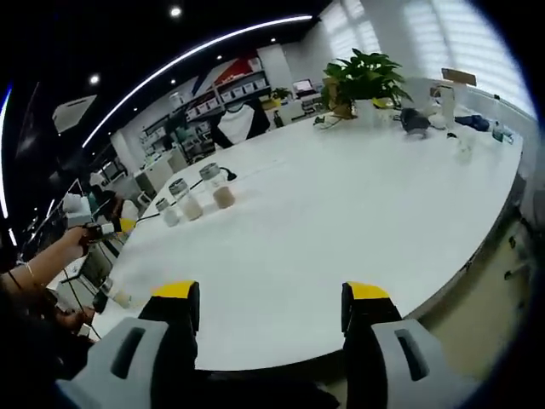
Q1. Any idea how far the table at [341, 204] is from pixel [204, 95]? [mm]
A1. 5257 mm

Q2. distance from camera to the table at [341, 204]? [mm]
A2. 342 mm

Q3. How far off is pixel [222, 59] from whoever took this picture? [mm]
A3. 3682 mm

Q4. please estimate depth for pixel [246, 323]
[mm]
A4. 210 mm

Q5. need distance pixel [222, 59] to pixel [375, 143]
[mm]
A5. 5277 mm

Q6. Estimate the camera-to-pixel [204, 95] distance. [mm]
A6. 4123 mm

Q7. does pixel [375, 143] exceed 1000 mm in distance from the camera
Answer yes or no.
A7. No

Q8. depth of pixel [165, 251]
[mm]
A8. 422 mm

